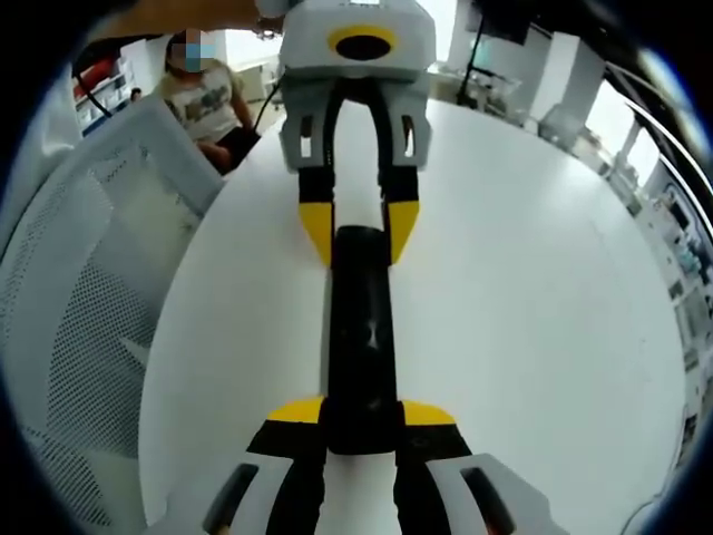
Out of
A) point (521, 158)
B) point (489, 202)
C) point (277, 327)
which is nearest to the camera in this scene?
point (277, 327)

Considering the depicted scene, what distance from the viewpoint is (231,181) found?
0.224m

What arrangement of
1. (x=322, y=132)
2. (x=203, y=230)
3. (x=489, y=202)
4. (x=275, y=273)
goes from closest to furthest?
(x=322, y=132)
(x=275, y=273)
(x=203, y=230)
(x=489, y=202)

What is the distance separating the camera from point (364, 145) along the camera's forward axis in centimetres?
27.0

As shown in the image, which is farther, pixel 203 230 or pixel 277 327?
pixel 203 230

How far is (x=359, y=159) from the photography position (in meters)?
0.248

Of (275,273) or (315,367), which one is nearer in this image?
(315,367)

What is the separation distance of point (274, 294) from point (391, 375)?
0.093 m

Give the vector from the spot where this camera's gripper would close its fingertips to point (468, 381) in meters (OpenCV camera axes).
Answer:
(0.058, 0.006, 0.001)

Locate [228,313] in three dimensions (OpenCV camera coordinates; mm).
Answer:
(-89, 20, 144)

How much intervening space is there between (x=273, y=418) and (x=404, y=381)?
0.259 feet

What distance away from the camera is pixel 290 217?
0.192 m

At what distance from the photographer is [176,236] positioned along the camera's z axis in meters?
0.224

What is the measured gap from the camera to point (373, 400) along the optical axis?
0.336 feet

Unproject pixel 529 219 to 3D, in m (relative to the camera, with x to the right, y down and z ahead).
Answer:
(0.203, -0.079, 0.219)

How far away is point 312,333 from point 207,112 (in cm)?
109.5

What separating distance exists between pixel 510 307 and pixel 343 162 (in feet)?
0.741

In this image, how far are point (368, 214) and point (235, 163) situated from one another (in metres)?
1.006

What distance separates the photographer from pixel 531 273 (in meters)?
0.176

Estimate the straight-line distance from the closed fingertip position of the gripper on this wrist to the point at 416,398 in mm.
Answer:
25

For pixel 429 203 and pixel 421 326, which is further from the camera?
pixel 429 203

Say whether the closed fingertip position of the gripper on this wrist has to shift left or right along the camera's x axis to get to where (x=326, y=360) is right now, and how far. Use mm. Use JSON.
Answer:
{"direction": "left", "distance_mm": 30}

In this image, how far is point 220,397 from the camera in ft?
0.377

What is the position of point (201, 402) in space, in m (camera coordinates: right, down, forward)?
(-0.100, 0.075, 0.111)

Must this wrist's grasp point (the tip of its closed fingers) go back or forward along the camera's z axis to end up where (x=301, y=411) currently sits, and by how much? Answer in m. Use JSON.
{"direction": "back", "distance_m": 0.042}

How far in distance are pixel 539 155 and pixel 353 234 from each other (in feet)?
1.758

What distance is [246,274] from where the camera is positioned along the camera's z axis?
0.161 m
